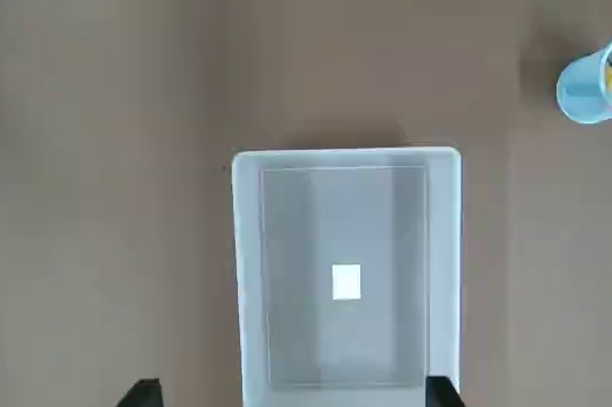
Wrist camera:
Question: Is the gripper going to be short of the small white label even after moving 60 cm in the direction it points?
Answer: Nope.

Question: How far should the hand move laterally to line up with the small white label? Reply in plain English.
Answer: 3.8 cm right, more or less.

